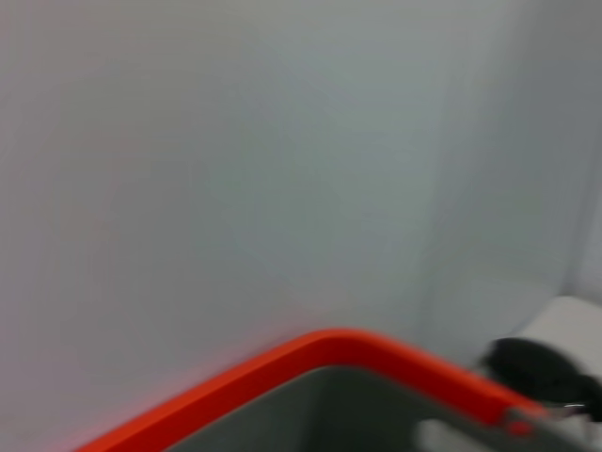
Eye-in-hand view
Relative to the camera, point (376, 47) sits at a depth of 13.7 inches.
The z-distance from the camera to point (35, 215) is 9.0 inches.
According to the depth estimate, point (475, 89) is 17.8 inches from the camera.
